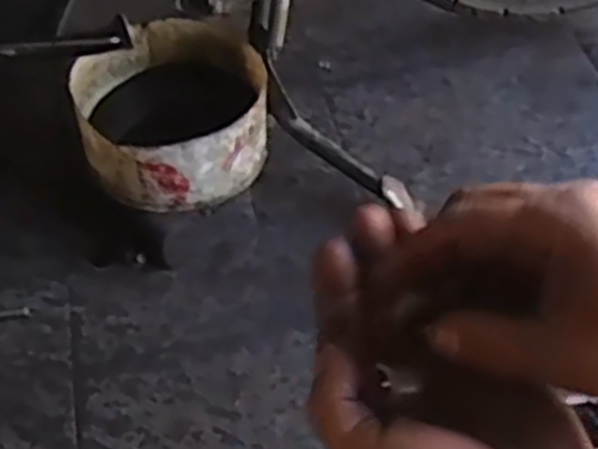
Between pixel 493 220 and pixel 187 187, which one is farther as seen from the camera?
pixel 187 187

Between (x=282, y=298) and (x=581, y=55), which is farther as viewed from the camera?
(x=581, y=55)

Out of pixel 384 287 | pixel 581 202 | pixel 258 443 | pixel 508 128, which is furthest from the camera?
pixel 508 128

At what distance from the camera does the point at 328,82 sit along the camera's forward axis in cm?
91.3

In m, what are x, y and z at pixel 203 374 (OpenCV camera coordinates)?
(-0.082, 0.129, 0.703)

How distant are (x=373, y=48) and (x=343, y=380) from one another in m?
0.675

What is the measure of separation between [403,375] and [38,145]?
64.0cm

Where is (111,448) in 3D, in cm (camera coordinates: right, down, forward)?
(-15.4, 18.4, 66.3)

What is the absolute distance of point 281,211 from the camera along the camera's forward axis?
80.3 cm

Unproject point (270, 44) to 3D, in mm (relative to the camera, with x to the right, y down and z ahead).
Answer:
(-27, -170, 776)

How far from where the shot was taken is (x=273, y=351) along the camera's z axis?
2.324 ft

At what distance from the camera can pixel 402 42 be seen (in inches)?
37.47

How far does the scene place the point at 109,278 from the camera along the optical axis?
0.762 meters

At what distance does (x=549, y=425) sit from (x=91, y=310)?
512mm

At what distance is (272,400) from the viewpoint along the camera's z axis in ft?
2.244

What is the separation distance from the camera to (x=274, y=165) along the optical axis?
2.745 feet

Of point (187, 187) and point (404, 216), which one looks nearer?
point (404, 216)

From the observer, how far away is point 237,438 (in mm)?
667

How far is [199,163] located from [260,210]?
0.124 m

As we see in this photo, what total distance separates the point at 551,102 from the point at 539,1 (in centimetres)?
10.9

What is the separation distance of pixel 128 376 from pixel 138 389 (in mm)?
17

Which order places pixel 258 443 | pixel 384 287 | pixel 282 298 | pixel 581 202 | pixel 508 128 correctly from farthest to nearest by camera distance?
pixel 508 128, pixel 282 298, pixel 258 443, pixel 384 287, pixel 581 202

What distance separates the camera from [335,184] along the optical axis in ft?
2.682
